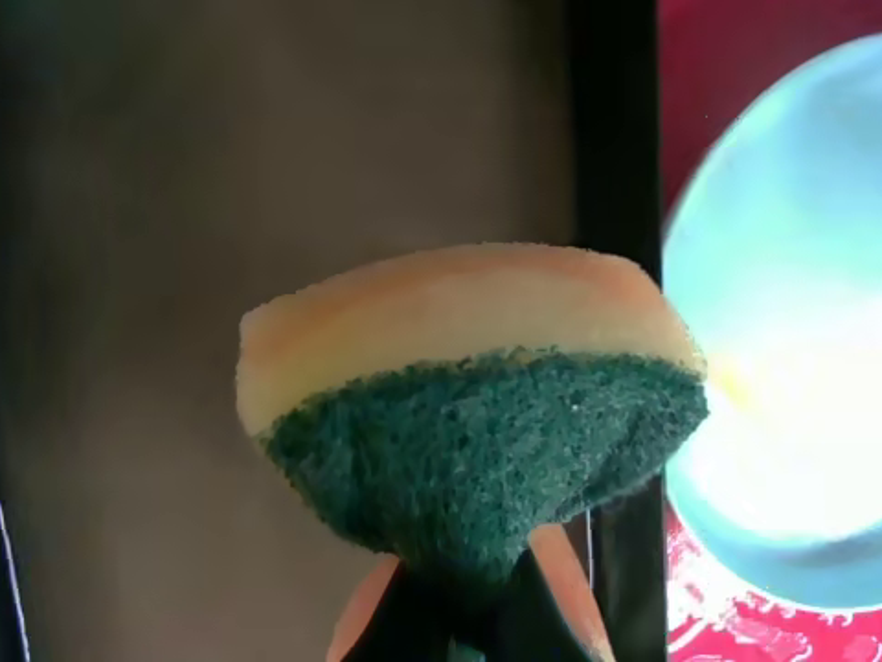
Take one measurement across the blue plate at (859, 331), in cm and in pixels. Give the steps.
Real size ~ 20.5 cm
Opposite edges: (861, 39), (861, 609)
Apparent size = 609 - 39 = 570 px
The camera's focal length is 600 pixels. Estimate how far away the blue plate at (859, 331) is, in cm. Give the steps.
Depth = focal length * real size / apparent size = 600 * 20.5 / 570 = 21.6 cm
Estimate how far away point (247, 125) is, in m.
0.173
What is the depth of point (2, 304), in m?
0.165
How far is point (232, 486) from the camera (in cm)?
18.3
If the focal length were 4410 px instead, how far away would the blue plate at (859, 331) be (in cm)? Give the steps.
Depth = focal length * real size / apparent size = 4410 * 20.5 / 570 = 158.6 cm
